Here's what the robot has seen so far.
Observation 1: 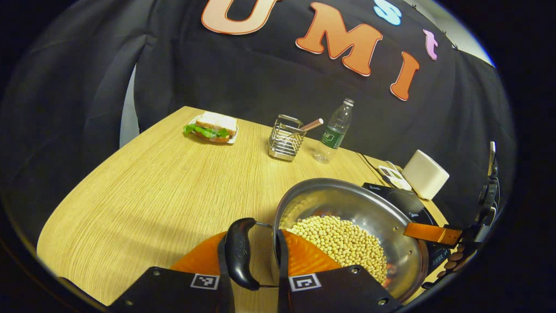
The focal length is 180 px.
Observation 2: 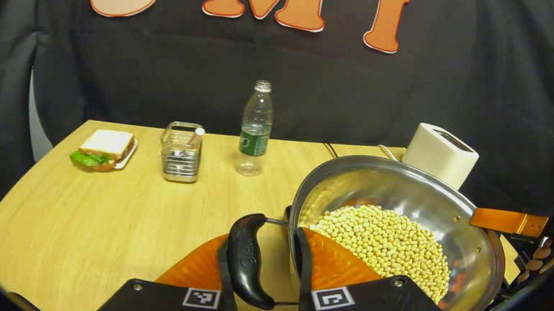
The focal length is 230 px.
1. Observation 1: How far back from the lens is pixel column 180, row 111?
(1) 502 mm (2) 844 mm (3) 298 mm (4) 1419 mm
1
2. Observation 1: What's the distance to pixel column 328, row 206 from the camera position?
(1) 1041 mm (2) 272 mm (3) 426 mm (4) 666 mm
2
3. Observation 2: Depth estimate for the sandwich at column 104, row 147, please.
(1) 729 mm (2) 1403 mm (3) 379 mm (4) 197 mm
3
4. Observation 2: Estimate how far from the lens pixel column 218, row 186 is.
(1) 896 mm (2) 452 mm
2
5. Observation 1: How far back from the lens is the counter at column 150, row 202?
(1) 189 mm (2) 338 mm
1
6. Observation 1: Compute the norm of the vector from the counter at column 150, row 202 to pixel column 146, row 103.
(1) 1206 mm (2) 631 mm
2
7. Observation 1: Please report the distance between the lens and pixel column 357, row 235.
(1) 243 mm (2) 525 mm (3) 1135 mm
1
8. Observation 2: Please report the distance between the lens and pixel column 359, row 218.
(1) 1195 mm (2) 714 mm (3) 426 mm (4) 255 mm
4
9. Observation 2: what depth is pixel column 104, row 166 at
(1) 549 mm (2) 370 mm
2
